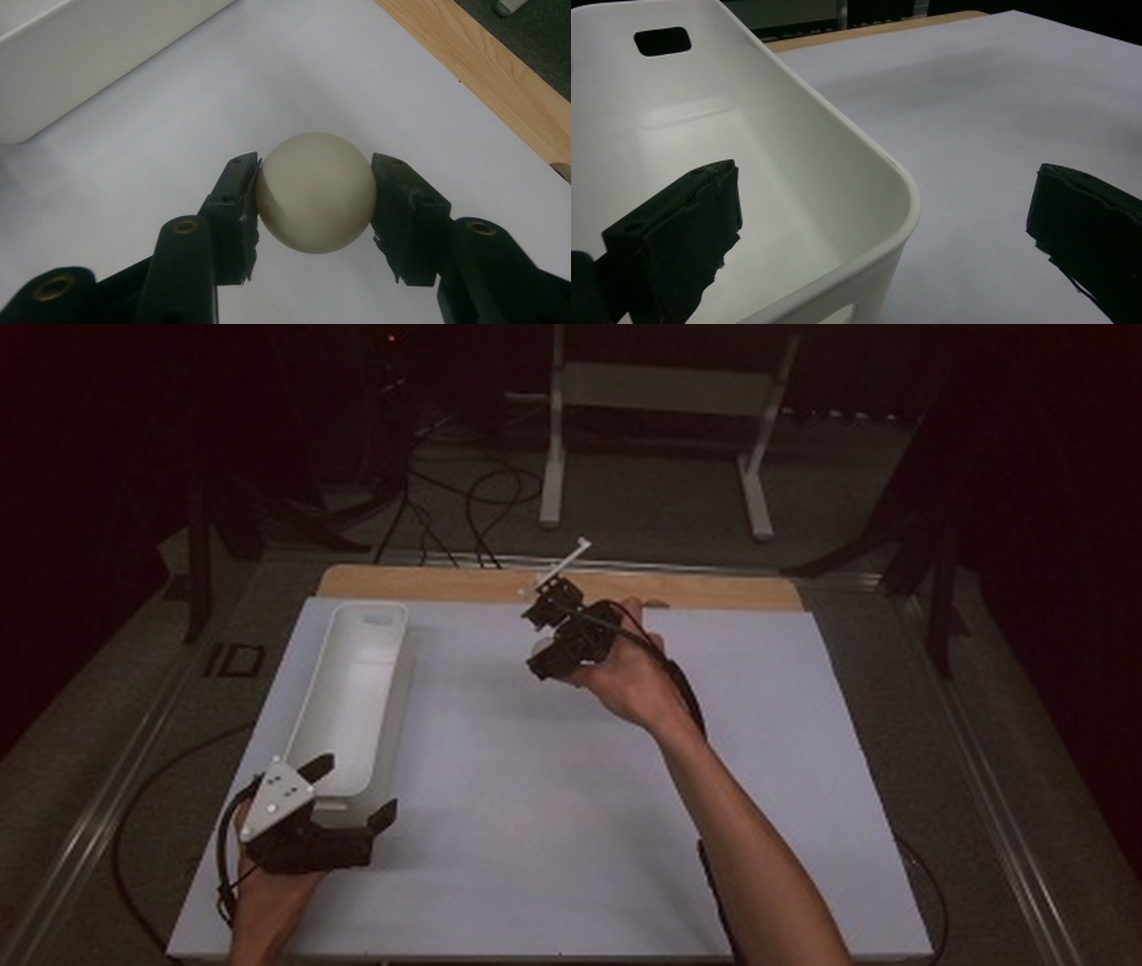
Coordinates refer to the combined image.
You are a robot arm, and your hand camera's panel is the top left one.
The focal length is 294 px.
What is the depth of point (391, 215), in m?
0.085
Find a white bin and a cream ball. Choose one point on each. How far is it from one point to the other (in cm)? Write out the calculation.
White bin: at (95, 58), depth ≈ 22.9 cm
Cream ball: at (315, 190), depth ≈ 8.8 cm
Gap across the image ≈ 18.2 cm
Depth gap = 22.9 − 8.8 = 14.1 cm
Straight-line distance = √(gap across the image² + depth gap²) = √(18.2² + 14.1²) = 23.0 cm
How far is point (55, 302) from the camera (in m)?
0.052
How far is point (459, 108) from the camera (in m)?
0.294
